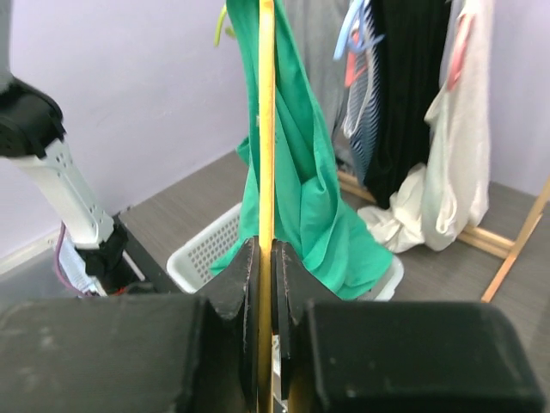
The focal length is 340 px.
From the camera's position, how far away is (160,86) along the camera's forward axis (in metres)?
0.909

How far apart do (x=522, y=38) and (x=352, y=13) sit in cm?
41.6

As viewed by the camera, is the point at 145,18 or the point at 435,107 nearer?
the point at 435,107

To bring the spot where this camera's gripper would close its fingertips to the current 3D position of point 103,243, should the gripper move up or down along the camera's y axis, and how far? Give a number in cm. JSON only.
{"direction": "down", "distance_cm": 4.9}

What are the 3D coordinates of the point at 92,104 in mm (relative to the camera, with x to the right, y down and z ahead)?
(-449, -248, 815)

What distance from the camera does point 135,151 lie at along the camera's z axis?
94.0 cm

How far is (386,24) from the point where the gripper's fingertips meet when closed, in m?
0.438

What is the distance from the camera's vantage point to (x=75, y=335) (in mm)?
32

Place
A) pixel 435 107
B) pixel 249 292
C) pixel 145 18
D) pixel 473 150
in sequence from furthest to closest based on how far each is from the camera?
pixel 145 18, pixel 435 107, pixel 473 150, pixel 249 292

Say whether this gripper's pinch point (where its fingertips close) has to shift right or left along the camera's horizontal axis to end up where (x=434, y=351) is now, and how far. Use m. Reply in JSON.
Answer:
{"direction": "right", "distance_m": 0.017}

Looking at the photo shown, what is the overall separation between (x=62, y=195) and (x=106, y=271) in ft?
0.598

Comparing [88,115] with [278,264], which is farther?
[88,115]

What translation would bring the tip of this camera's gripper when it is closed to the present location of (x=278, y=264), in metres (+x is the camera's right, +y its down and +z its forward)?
(0.004, 0.001, -0.042)

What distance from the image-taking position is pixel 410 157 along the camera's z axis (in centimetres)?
64.9

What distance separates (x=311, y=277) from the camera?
0.096 meters

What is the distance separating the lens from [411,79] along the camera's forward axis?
0.543 m

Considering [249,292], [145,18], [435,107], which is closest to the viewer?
[249,292]

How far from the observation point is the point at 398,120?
0.567 m

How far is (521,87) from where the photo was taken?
2.181ft

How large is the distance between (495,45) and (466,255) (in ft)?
1.375

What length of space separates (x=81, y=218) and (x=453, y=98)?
1.936 ft

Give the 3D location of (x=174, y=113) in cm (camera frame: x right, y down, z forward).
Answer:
(-29.4, -26.8, 96.8)

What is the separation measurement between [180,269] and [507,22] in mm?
763

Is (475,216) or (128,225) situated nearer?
(475,216)

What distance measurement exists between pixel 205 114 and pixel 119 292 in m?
0.588

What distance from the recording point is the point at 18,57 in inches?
27.04

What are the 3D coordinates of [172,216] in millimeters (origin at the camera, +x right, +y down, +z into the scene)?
(-269, 27, 872)
